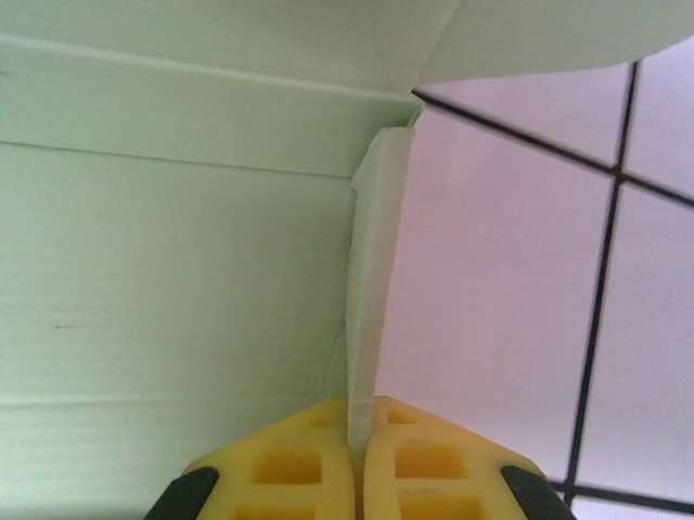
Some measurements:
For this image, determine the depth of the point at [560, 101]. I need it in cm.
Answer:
13.5
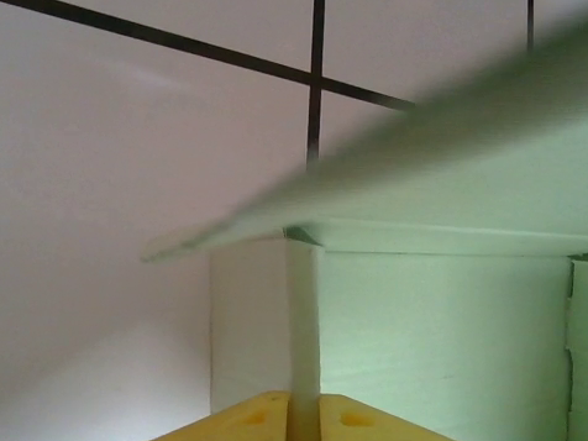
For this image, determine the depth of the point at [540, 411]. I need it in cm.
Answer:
17.7
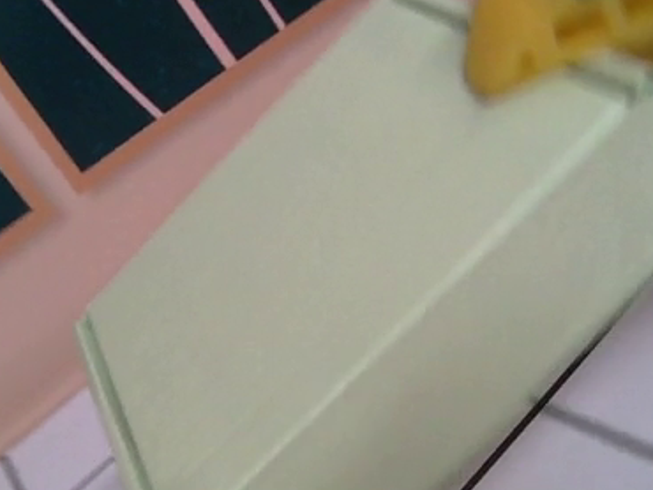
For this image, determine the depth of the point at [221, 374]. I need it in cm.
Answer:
17.2
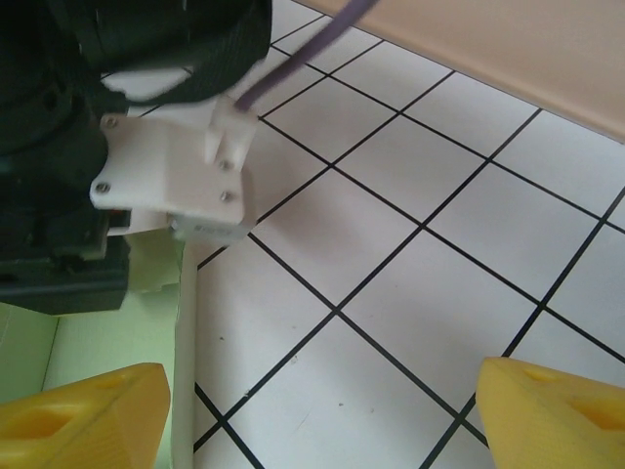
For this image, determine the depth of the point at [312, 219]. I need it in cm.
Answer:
31.6
